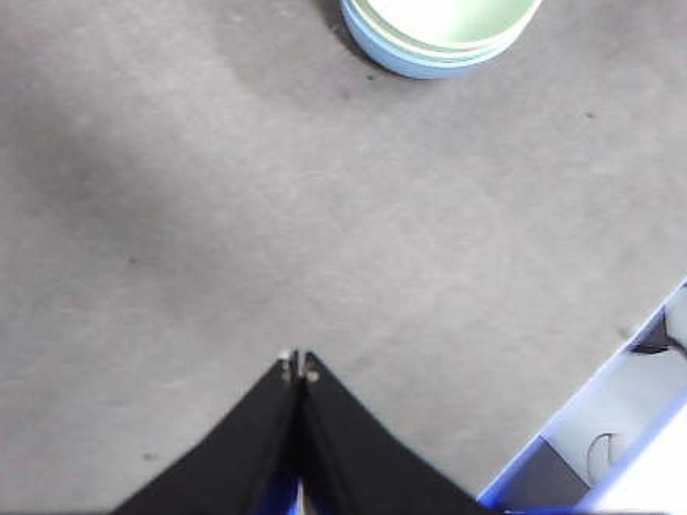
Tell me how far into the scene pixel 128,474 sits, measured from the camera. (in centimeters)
It's roughly 42.4 centimeters from the lens.
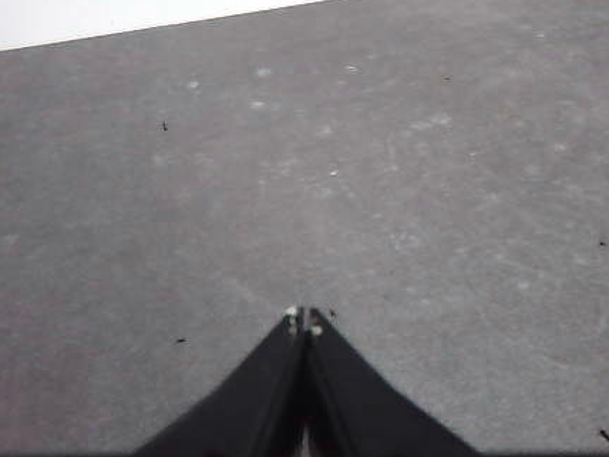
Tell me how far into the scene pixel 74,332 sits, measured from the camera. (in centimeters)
It's roughly 31.9 centimeters from the lens.
